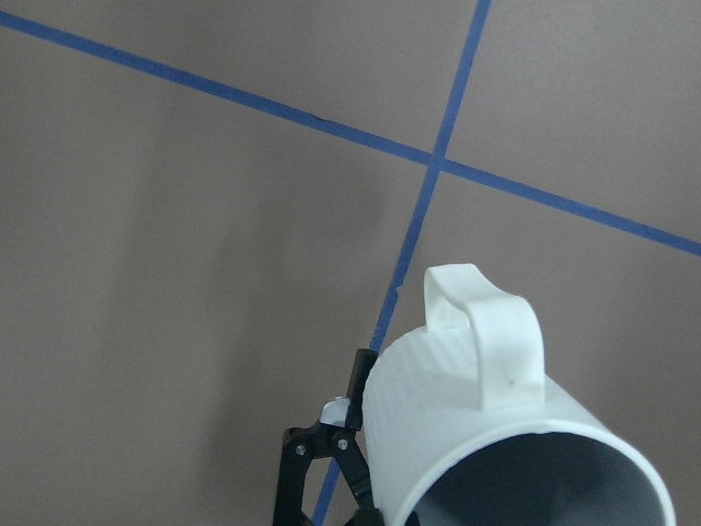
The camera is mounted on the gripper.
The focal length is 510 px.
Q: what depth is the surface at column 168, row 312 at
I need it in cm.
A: roughly 39.1 cm
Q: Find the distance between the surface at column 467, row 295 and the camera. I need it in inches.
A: roughly 6.3 in
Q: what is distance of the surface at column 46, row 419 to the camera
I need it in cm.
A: roughly 39.1 cm
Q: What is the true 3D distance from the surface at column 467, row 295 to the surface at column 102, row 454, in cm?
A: roughly 35.7 cm
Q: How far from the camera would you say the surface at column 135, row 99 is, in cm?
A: roughly 38.0 cm
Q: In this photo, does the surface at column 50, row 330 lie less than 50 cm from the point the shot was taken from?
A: yes
